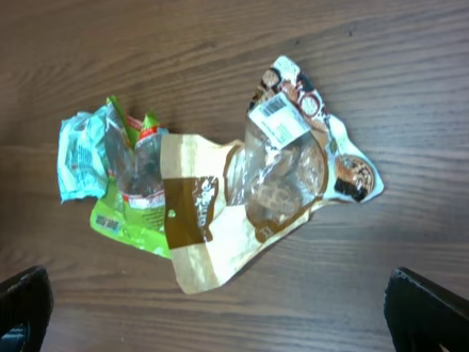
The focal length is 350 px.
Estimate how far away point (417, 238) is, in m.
0.298
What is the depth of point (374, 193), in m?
0.305
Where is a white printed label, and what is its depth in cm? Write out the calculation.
Location: (275, 116)
Edge pixels: (264, 102), (294, 139)
Span in the image = sqrt((294 - 264)**2 + (139 - 102)**2) = 48 px
Actual span ~ 4.4 cm
Depth = focal length * actual span / span in the image = 350 * 4.4 / 48 = 32.1 cm
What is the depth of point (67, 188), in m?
0.439
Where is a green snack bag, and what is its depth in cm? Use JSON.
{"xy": [128, 212], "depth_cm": 39.0}
